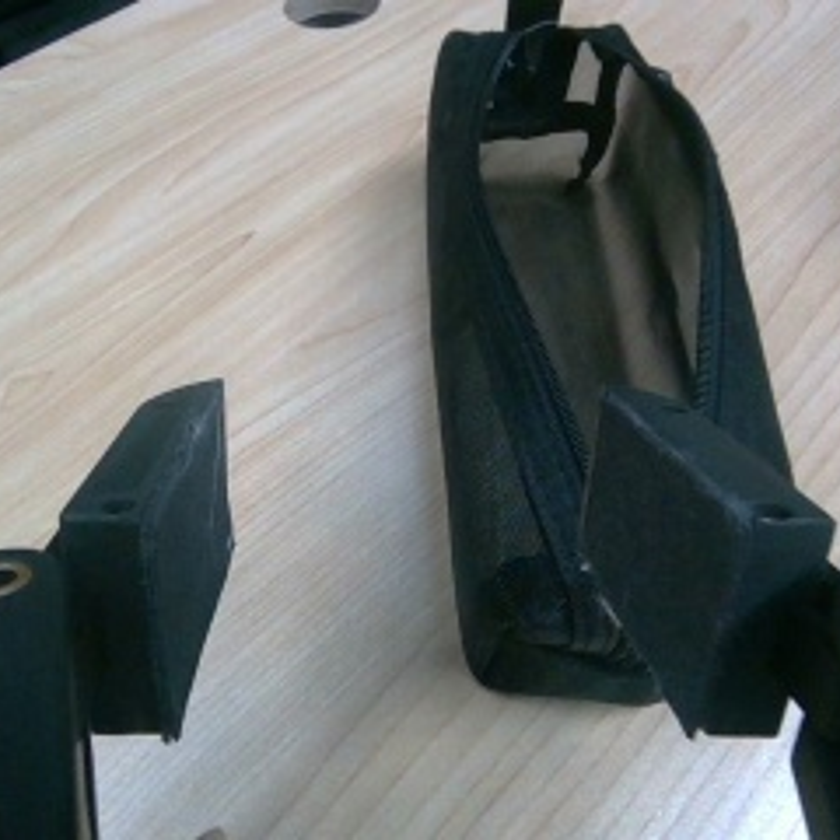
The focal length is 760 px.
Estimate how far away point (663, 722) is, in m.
0.184
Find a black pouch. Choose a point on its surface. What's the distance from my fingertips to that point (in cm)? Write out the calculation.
Where the fingertips would meet: pixel (404, 471), depth ~ 11.4 cm
Black pouch: pixel (582, 253), depth ~ 27.3 cm
Forward = object depth - fingertip depth = 27.3 - 11.4 = 15.9 cm
Right of the fingertips ~ 7.8 cm
Down from the fingertips ~ -6.8 cm
Total distance = sqrt(forward**2 + right**2 + down**2) = sqrt(15.9**2 + 7.8**2 + (-6.8)**2) = 19.0 cm
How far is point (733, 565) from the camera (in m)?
0.074
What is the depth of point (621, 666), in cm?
16.1
